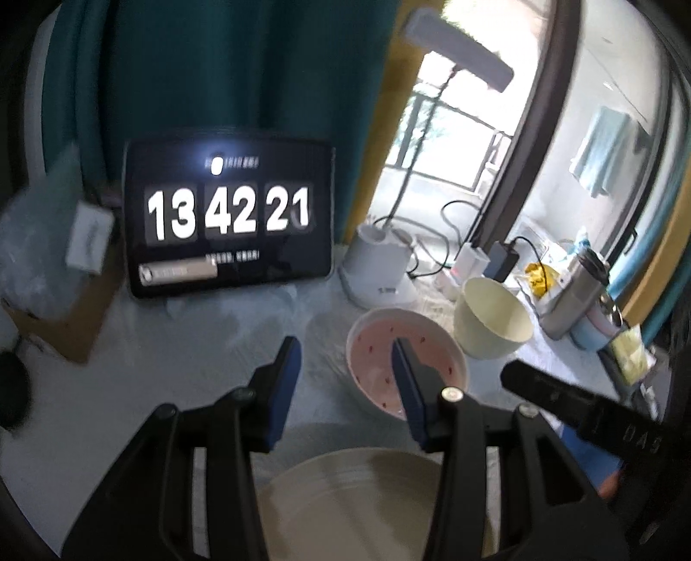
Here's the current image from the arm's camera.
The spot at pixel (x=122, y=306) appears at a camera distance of 22 cm.
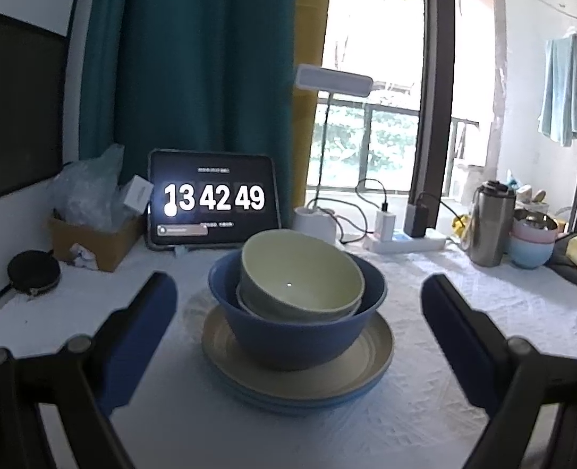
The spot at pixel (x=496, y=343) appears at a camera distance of 7 cm.
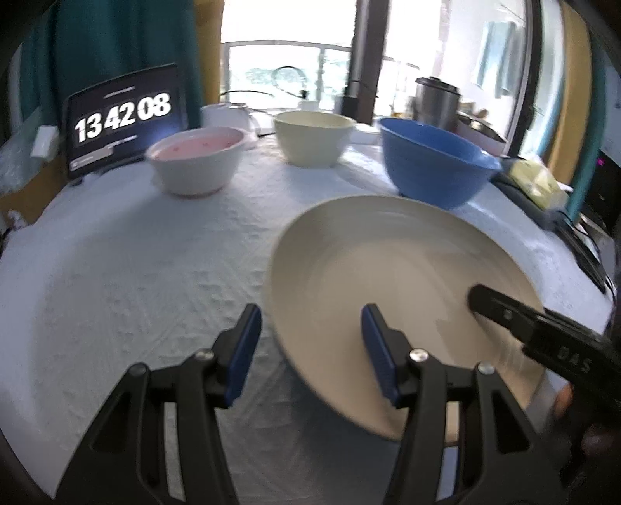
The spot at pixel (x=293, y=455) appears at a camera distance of 8 cm.
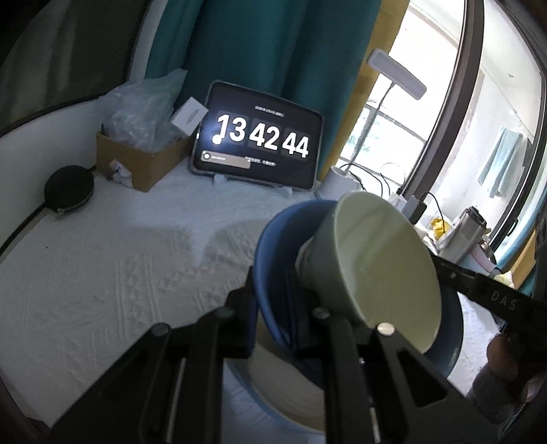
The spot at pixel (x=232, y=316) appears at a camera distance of 8 cm.
